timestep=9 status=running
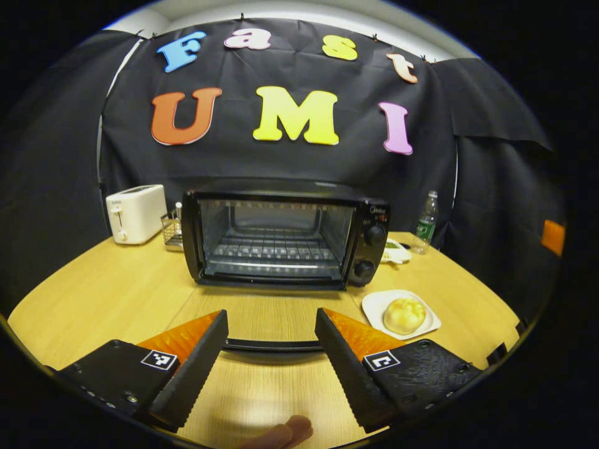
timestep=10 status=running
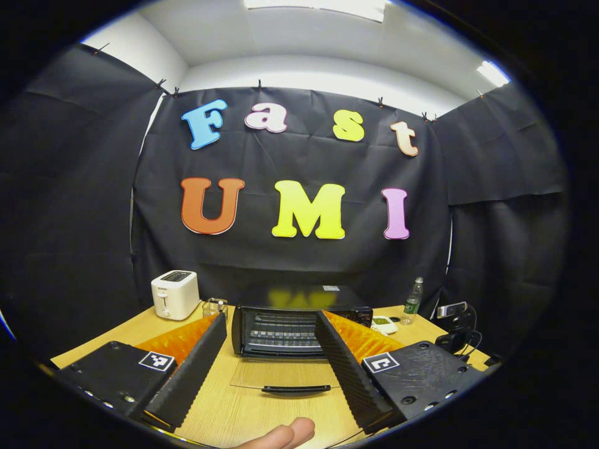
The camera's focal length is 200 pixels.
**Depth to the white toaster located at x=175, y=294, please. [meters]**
0.49

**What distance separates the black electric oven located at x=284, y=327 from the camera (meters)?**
0.51

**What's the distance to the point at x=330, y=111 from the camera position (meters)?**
0.95

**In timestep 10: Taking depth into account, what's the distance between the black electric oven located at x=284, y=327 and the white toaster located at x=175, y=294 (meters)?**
0.36

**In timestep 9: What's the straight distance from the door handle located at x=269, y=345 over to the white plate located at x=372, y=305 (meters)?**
0.19

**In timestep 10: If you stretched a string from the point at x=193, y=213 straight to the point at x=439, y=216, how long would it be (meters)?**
1.28

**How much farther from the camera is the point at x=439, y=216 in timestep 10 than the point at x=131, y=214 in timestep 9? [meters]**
0.55

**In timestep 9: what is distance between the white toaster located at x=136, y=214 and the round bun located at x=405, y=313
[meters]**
0.63

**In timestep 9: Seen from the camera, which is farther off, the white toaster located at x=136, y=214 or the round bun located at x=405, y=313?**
white toaster

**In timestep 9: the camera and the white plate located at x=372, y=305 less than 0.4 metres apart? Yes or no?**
Yes.

